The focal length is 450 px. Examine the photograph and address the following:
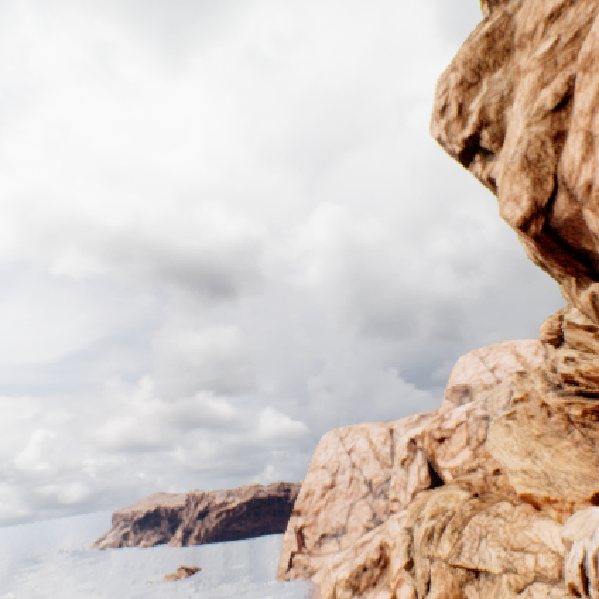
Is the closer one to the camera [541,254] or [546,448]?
[541,254]

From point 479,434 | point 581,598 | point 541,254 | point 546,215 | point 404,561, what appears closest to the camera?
point 546,215

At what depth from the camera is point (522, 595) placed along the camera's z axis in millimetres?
47897

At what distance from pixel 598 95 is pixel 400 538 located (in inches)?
2756

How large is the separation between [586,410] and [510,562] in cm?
2006

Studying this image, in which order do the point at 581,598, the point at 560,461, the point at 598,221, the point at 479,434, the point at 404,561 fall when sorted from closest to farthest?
1. the point at 598,221
2. the point at 581,598
3. the point at 560,461
4. the point at 404,561
5. the point at 479,434

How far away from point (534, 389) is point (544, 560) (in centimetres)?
1752

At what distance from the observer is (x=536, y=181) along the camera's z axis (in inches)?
253

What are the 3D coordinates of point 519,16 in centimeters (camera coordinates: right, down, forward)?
(411, -535, 819)

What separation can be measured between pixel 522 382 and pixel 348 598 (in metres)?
45.7

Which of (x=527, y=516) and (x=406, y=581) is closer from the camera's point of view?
(x=527, y=516)

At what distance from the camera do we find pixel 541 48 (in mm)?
6555

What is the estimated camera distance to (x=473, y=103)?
9343 mm

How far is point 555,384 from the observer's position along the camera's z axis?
48.5m

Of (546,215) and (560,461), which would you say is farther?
(560,461)

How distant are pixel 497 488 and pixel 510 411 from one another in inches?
521

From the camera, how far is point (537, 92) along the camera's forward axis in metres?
6.43

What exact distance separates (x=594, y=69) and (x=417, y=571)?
68748 millimetres

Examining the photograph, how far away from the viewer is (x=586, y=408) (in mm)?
44035

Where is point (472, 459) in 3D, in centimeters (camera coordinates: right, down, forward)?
(2745, 2502, 7437)

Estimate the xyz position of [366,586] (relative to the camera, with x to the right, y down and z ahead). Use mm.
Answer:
(10338, 44190, 73828)

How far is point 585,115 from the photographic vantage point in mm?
5276

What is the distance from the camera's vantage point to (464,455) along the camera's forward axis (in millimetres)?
75659
